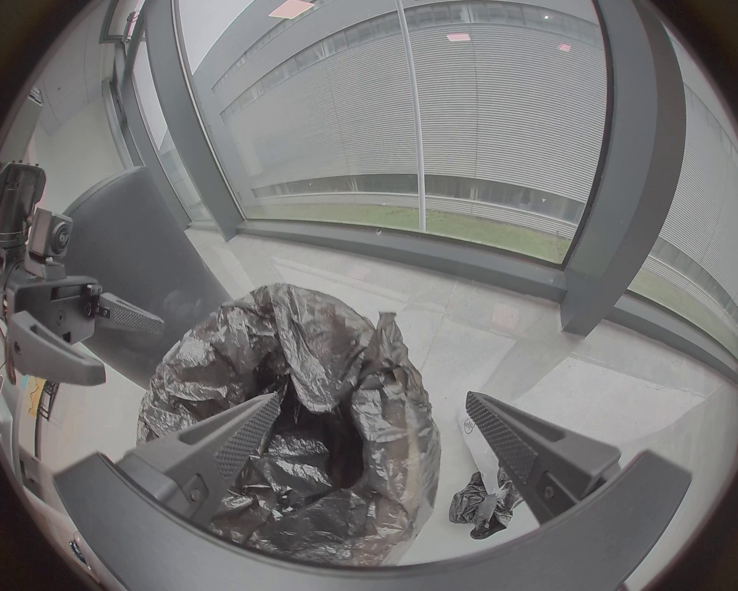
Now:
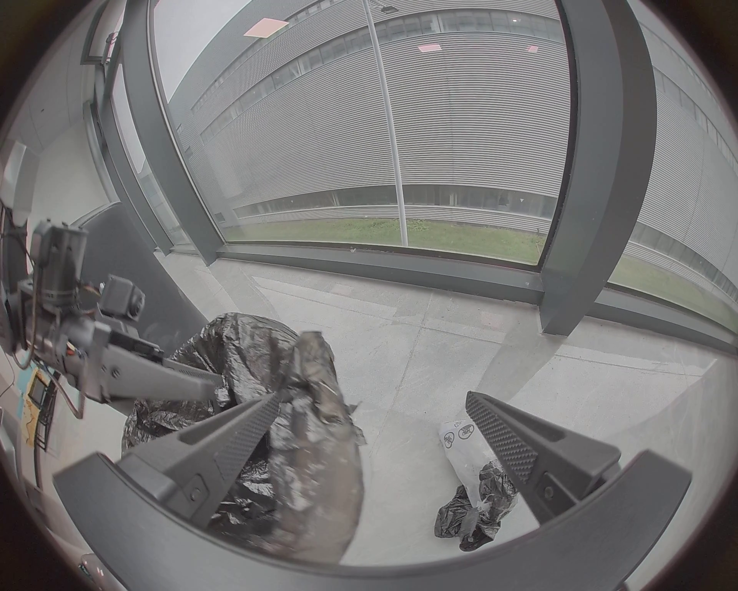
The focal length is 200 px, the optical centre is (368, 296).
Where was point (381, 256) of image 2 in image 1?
[405, 240]
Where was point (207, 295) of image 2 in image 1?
[224, 271]
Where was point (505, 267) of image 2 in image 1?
[529, 262]
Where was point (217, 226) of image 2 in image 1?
[238, 202]
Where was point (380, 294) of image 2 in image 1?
[403, 279]
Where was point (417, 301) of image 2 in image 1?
[440, 288]
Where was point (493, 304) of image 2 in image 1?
[515, 297]
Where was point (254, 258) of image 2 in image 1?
[273, 236]
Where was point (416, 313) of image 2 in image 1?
[439, 300]
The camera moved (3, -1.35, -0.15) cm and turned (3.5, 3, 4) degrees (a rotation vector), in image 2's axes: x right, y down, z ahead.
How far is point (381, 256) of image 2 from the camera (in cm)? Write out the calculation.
In image 1: (405, 240)
Lens distortion: small
With the camera's turn undone = (405, 240) rotated by (-3.5, -3, -4) degrees = (390, 251)
Disparity in x = 390 - 381 = 9 px, too small to triangulate
Estimated depth ≈ 55.6 cm
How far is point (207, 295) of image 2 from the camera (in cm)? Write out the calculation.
In image 1: (224, 271)
Lens distortion: too large to triangulate
Estimated depth ≈ 71.5 cm
